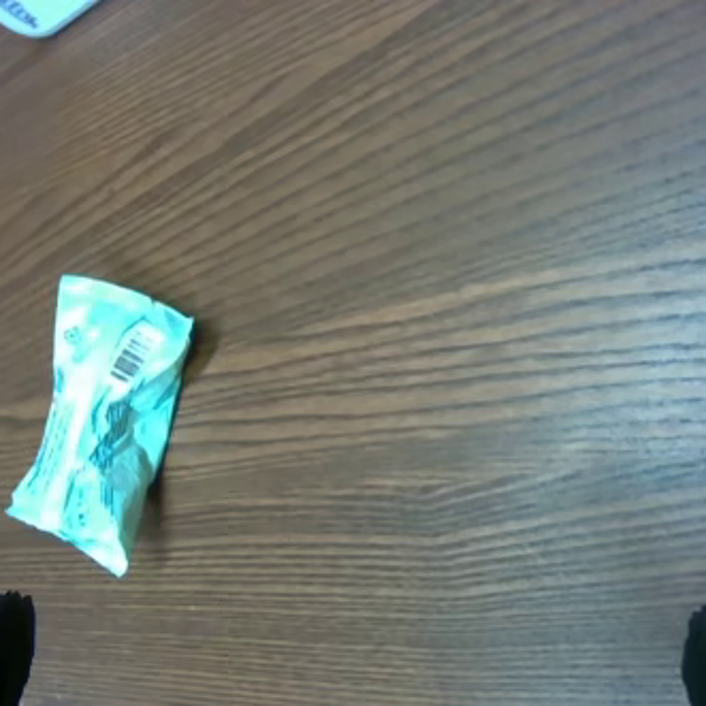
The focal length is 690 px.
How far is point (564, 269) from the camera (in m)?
0.247
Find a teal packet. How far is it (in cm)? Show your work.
Position in the image: (120, 338)
Edge pixels: (72, 543), (130, 291)
Span in the image = √((130 − 72)² + (543 − 291)²) = 259 px
Actual span ≈ 11.8 cm
Distance from the camera = focal length × actual span / span in the image = 690 × 11.8 / 259 = 31.4 cm
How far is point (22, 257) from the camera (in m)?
0.408
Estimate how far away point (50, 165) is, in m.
0.401
